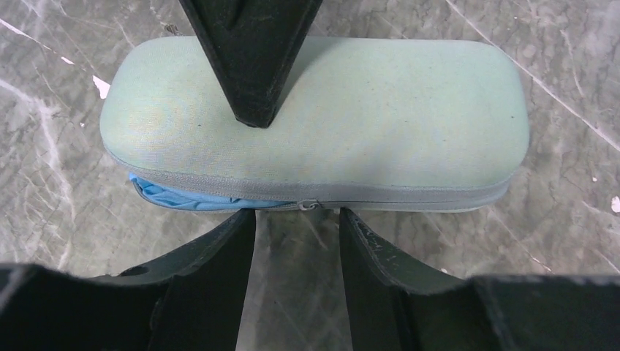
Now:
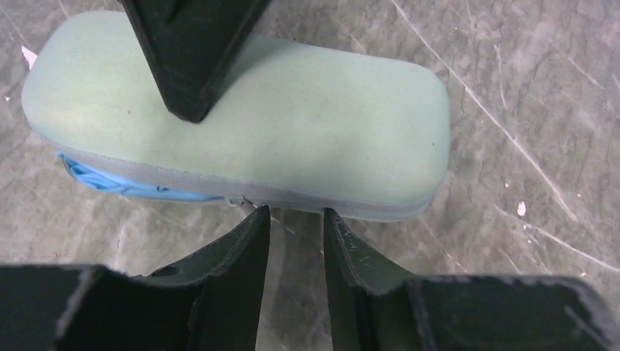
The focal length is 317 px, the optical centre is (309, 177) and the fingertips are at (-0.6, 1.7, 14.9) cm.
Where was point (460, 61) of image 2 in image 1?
[525, 51]
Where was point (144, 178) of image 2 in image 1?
[215, 190]
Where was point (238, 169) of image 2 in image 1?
[310, 170]
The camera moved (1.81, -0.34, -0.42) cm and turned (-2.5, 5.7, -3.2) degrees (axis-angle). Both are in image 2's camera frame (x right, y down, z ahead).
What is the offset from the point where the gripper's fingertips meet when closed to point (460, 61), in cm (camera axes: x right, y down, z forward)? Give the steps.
Match in image 1: (525, 51)
Lens distortion: small
Without the rotation = (525, 51) rotated by (2.5, -5.7, 3.2) degrees = (491, 54)
Disparity in x = 491 - 460 = 31 px
Pixels from centre = 491 - 309 = 182 px
Depth = (focal length * move right - pixels from centre * move ahead) / disparity = (317 * 1.81 - 182 * (-0.42)) / 31 = (573.77 - (-76.44)) / 31 = 650.21 / 31 = 21.0 cm
Right of the camera: about 10.2 cm
Down from the camera: about -7.8 cm
Offset = (right, down, depth) - fingertips = (10.2, -7.8, 21.0) - (-0.6, 1.7, 14.9) = (10.8, -9.5, 6.1) cm
Would closing now pinch that exact spot? no
